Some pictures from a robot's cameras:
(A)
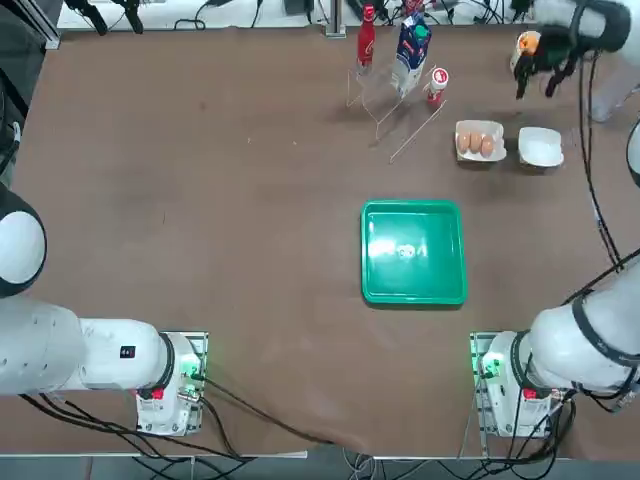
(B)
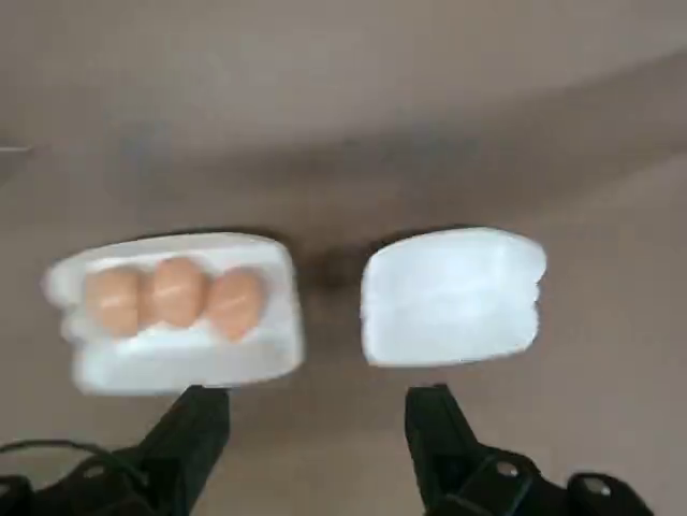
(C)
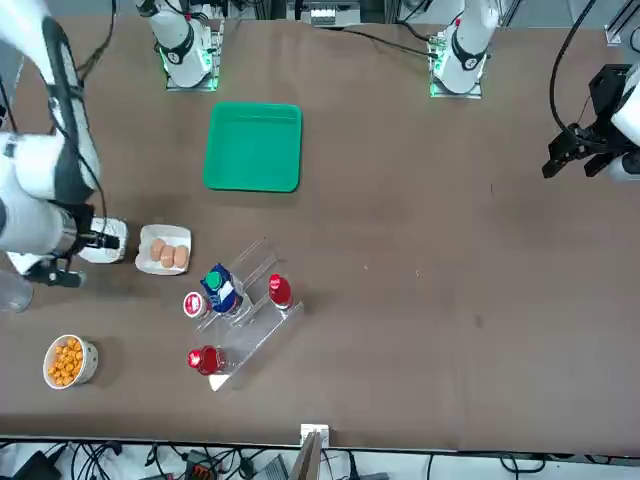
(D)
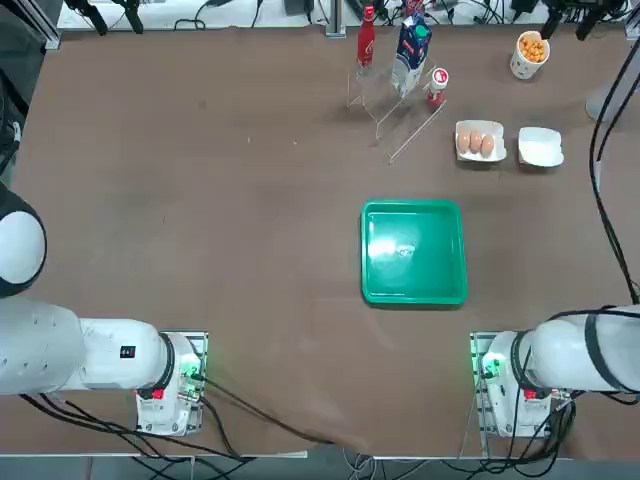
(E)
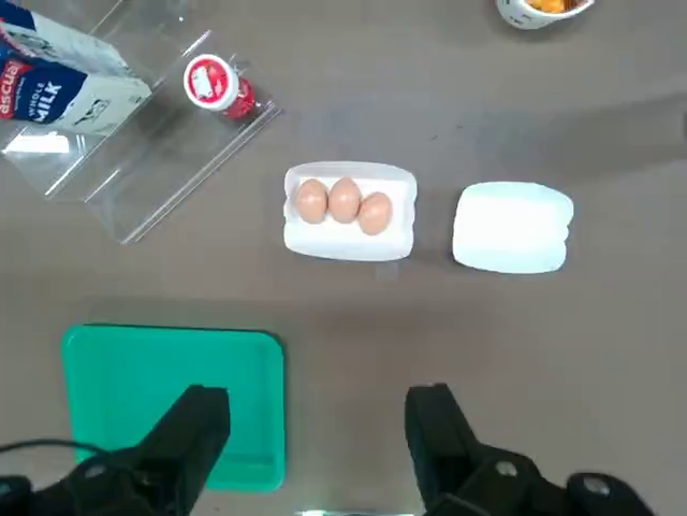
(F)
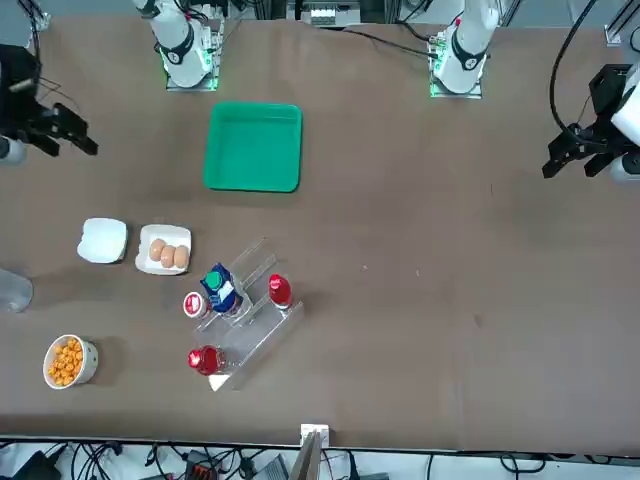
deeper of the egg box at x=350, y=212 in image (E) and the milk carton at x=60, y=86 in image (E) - the egg box
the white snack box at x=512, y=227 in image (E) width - 14.5 cm
